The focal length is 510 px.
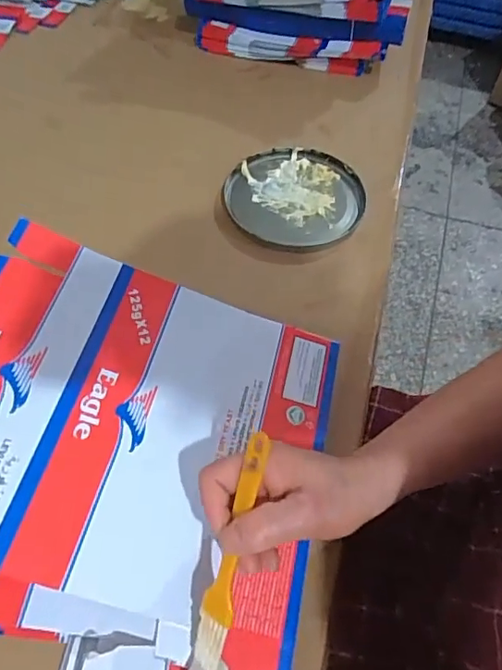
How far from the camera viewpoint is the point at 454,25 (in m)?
2.04

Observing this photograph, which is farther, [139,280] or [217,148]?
[217,148]

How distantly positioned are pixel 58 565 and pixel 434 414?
10.78 inches

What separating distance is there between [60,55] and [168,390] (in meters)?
0.64

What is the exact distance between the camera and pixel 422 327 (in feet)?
4.54

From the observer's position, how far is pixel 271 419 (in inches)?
16.62

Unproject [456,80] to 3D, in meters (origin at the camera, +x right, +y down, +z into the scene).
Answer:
(0.936, -1.155, 2.213)

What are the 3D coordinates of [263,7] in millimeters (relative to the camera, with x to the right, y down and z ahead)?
(18, -486, 714)

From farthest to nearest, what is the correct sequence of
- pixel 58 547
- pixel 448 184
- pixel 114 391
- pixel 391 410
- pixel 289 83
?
pixel 448 184 → pixel 289 83 → pixel 391 410 → pixel 114 391 → pixel 58 547

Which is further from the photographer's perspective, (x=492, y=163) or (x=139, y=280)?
(x=492, y=163)

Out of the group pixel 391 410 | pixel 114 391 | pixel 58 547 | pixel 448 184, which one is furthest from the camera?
pixel 448 184

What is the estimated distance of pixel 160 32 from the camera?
32.36 inches

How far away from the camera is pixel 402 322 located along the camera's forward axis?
1389 mm

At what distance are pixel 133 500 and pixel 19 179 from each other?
30.01 inches

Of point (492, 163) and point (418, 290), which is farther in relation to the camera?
point (492, 163)

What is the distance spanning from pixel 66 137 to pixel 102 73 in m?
0.13

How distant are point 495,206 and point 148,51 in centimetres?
129.7

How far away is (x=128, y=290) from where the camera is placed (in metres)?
0.43

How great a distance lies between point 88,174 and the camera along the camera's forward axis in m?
0.92

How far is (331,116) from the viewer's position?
0.72m

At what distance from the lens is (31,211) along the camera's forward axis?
3.242ft

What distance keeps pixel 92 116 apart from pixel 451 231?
119.0 centimetres

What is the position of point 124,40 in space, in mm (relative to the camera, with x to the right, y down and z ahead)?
(-206, -478, 787)
